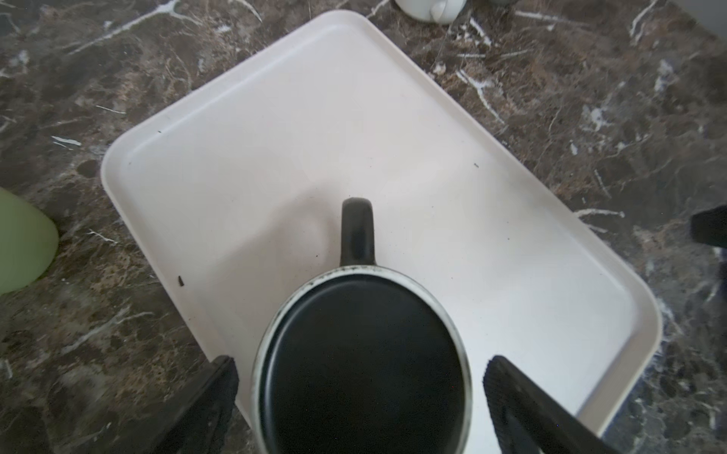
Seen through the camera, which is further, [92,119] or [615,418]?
[92,119]

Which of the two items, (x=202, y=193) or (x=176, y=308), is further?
(x=202, y=193)

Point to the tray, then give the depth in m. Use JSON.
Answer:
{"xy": [354, 118], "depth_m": 0.235}

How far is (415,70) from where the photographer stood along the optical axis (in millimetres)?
240

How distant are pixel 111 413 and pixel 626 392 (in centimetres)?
34.4

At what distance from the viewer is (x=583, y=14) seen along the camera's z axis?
29.1 cm

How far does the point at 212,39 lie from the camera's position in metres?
0.257

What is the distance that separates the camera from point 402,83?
9.76 inches

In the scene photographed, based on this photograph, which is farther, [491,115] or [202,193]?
[491,115]

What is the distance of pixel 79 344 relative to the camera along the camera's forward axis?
0.581 feet

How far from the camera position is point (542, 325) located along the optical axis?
0.192 metres

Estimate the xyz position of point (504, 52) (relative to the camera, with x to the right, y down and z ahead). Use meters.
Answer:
(0.153, -0.174, 0.270)

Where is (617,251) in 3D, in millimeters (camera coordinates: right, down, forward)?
(217, 18, 214)

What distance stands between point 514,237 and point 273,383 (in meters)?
0.204

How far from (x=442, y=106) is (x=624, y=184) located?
0.588 feet

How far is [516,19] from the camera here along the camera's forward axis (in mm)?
284

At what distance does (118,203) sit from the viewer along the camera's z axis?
0.195 m

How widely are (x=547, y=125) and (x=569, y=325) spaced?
17.2 centimetres
